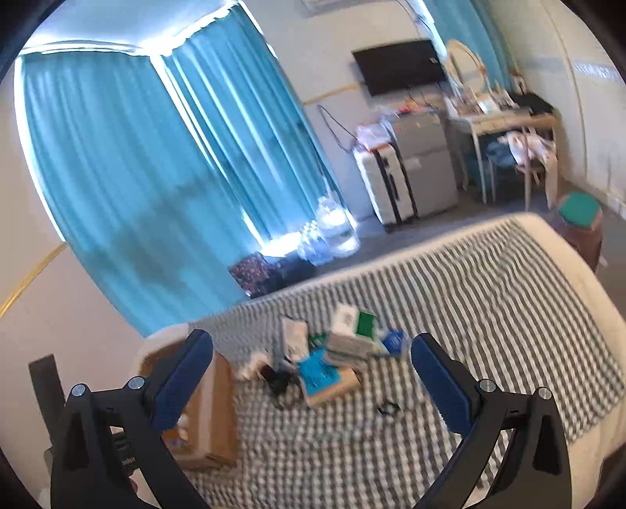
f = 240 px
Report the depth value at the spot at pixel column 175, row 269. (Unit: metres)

1.175

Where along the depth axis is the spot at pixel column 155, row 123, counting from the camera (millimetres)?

1232

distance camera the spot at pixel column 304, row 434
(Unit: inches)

14.0

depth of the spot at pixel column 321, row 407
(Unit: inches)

15.2

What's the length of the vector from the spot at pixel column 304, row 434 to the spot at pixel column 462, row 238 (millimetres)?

568

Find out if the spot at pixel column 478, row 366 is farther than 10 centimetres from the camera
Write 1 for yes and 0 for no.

1

